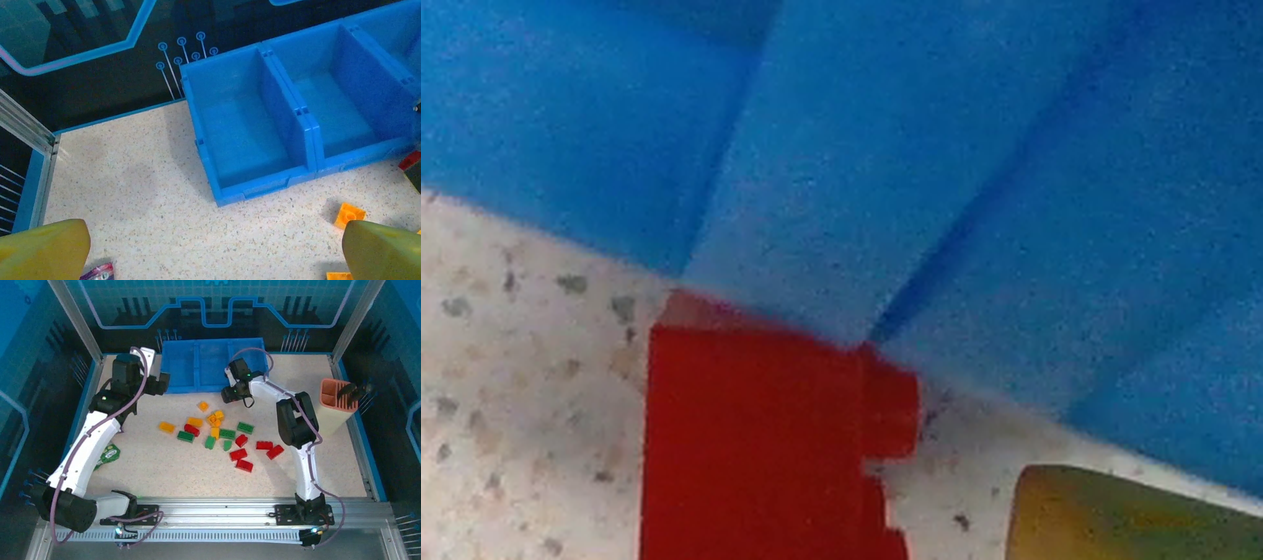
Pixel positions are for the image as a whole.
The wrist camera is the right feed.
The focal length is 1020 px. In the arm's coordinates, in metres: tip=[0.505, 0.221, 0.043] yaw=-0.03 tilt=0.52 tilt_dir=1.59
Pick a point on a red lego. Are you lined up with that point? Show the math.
Red lego: pixel (755, 512)
Where the gripper would land: (708, 520)
Error right in the image ≈ 0.005 m
Error up in the image ≈ 0.002 m
Image right, in the arm's axes = (cos(yaw), sin(yaw)) = (cos(-0.03), sin(-0.03)) = (1.000, -0.030)
Image up, in the arm's axes = (-sin(yaw), cos(yaw)) = (0.030, 1.000)
Move = error right × image right + error up × image up = 0.005 × (1.000, -0.030) + 0.002 × (0.030, 1.000) = (0.005, 0.002) m
Goal = tip + move = (0.505, 0.221) + (0.005, 0.002) = (0.510, 0.223) m
Distance to move = √(0.005² + 0.002²) = 0.005 m
Lined up (within 0.02 m)? 0.005 < 0.02, so yes
